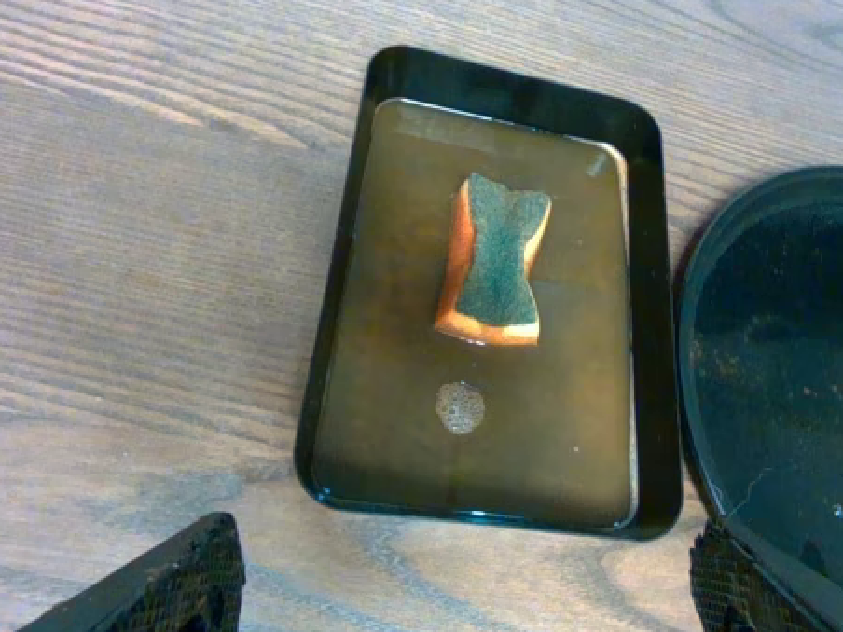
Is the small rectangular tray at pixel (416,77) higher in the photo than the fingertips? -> Yes.
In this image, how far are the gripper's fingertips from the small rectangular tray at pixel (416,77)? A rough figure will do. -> About 34 centimetres.
